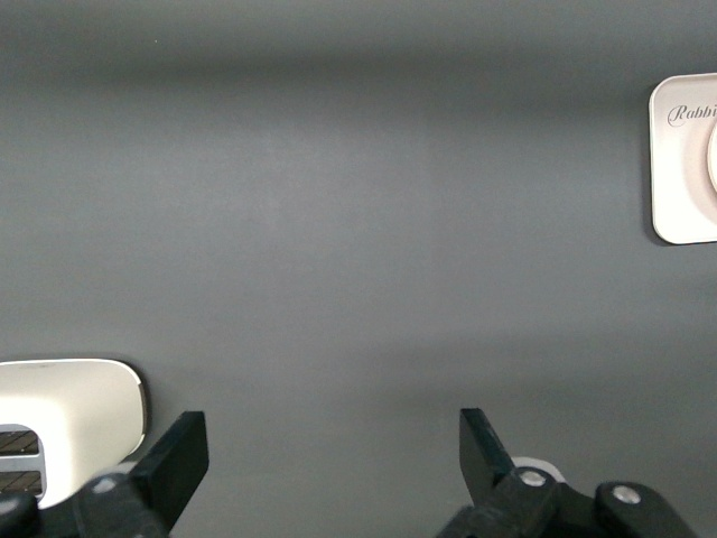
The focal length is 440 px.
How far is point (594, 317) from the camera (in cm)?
59.5
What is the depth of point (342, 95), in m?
0.57
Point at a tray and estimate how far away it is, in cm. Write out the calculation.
Pixel: (681, 179)
Endpoints: (682, 75), (682, 244)
Apparent size = 244 - 75 = 169 px
Real size ≈ 22.5 cm
Distance from the camera = focal length × real size / apparent size = 440 × 22.5 / 169 = 58.6 cm
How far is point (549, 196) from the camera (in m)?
0.58
